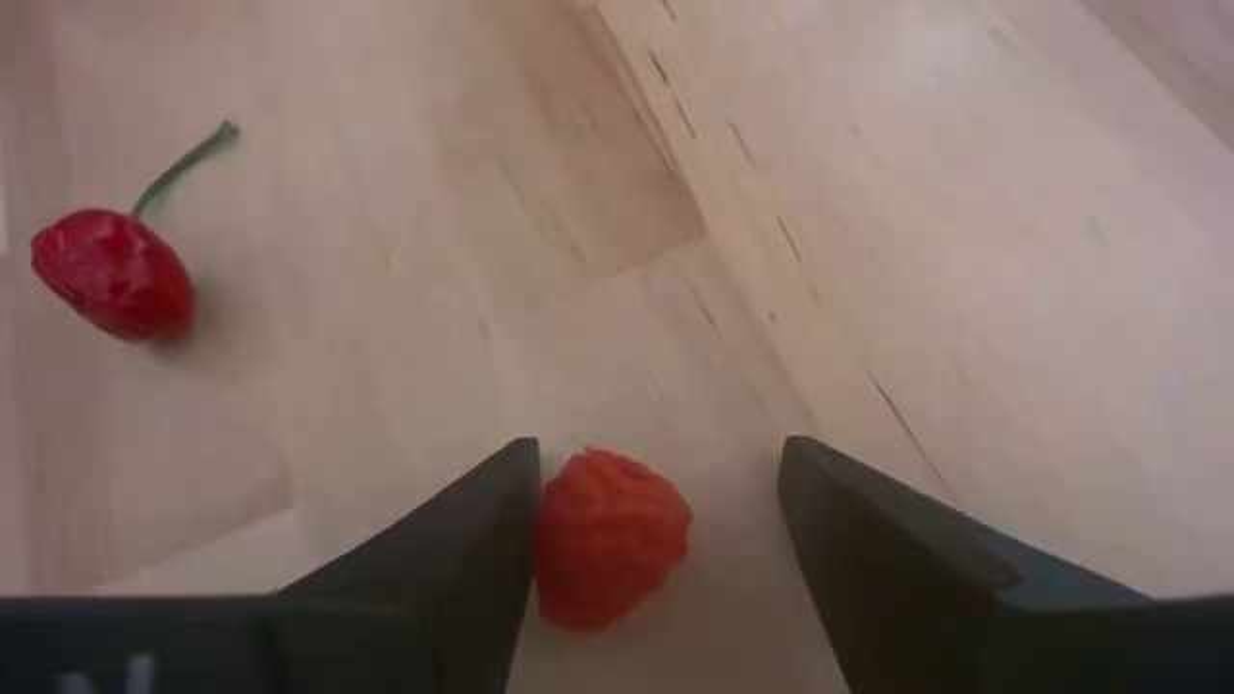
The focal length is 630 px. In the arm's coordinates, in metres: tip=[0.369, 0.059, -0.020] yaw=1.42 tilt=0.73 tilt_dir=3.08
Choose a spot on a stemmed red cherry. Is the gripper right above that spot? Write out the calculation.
Stemmed red cherry: at (114, 272)
Spot straight below the gripper: (672, 459)
Offset right in the picture ~ -0.093 m
Offset up in the picture ~ 0.029 m
Picture right, in the arm's axes = (cos(yaw), sin(yaw)) = (cos(1.42), sin(1.42)) = (0.150, 0.989)
Picture up, in the arm's axes = (-sin(yaw), cos(yaw)) = (-0.989, 0.150)
Move = offset right * picture right + offset up * picture up = -0.093 * (0.150, 0.989) + 0.029 * (-0.989, 0.150) = (-0.043, -0.088) m
Target = tip + move = (0.369, 0.059) + (-0.043, -0.088) = (0.326, -0.029) m
Distance to move = sqrt((-0.043)**2 + (-0.088)**2) = 0.098 m
Lined up (within 0.02 m)? 0.098 >= 0.02, so no
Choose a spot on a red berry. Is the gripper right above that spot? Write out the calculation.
Red berry: at (612, 536)
Spot straight below the gripper: (672, 459)
Offset right in the picture ~ -0.009 m
Offset up in the picture ~ -0.015 m
Picture right, in the arm's axes = (cos(yaw), sin(yaw)) = (cos(1.42), sin(1.42)) = (0.150, 0.989)
Picture up, in the arm's axes = (-sin(yaw), cos(yaw)) = (-0.989, 0.150)
Move = offset right * picture right + offset up * picture up = -0.009 * (0.150, 0.989) + (-0.015) * (-0.989, 0.150) = (0.013, -0.011) m
Target = tip + move = (0.369, 0.059) + (0.013, -0.011) = (0.382, 0.048) m
Distance to move = sqrt(0.013**2 + (-0.011)**2) = 0.017 m
Lined up (within 0.02 m)? 0.017 < 0.02, so yes
